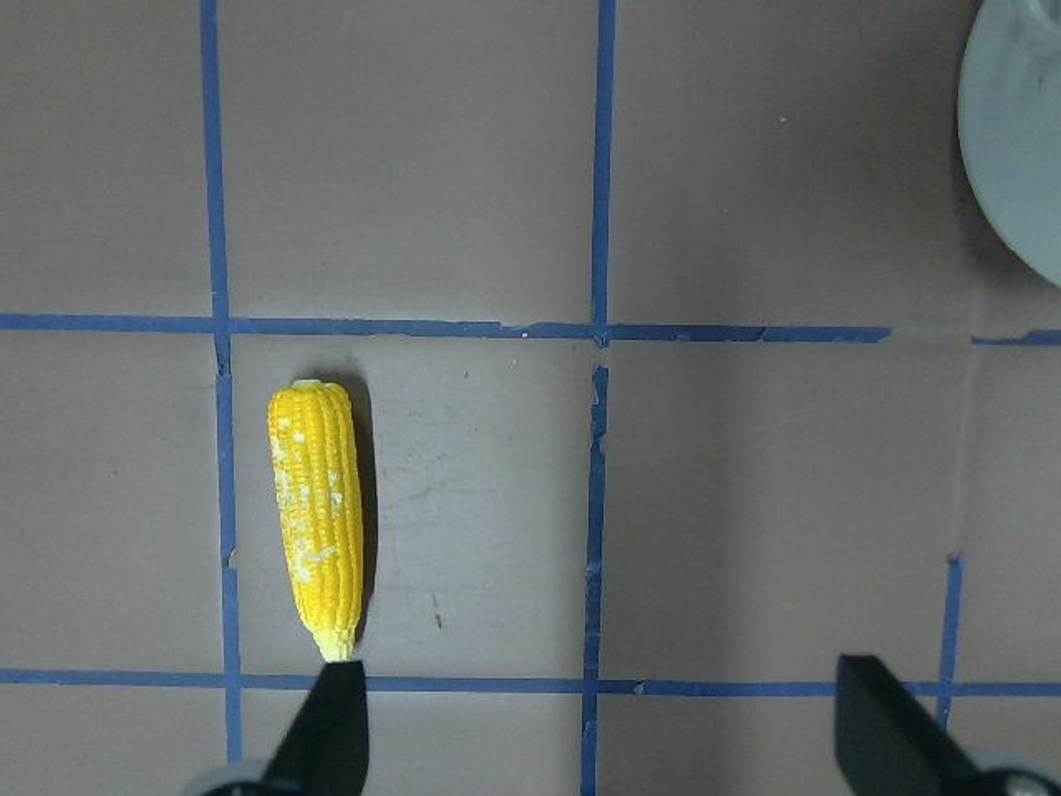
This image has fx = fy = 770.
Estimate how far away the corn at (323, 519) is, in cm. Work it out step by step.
Physical size ≈ 4.8 cm
Endpoints: (280, 524), (362, 516)
Size in the image = √((362 - 280)² + (524 - 516)²) = 82 px
Depth = focal length · physical size / size in the image = 770 · 4.8 / 82 = 45.1 cm
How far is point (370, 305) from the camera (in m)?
0.483
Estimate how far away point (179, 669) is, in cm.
51.6
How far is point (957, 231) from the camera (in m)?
0.477
